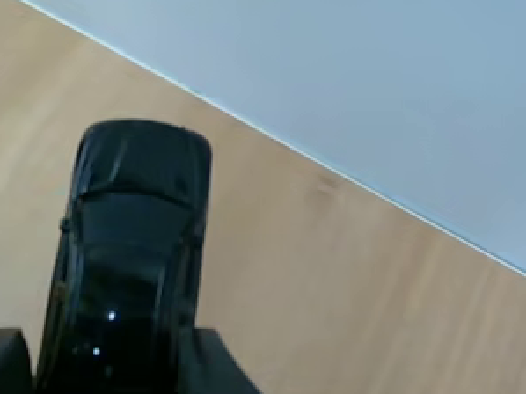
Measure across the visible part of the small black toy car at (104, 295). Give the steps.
Real span: about 2.6 cm
Endpoints: (51, 288), (195, 308)
Span in the image = sqrt((195 - 51)^2 + (308 - 288)^2) = 145 px
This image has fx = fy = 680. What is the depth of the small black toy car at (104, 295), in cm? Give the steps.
Distance = focal length * real span / span in the image = 680 * 2.6 / 145 = 12.2 cm
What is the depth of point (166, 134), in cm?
13.6
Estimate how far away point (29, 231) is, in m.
0.276
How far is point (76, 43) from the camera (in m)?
0.325
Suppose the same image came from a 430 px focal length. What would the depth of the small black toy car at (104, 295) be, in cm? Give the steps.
Distance = focal length * real span / span in the image = 430 * 2.6 / 145 = 7.7 cm
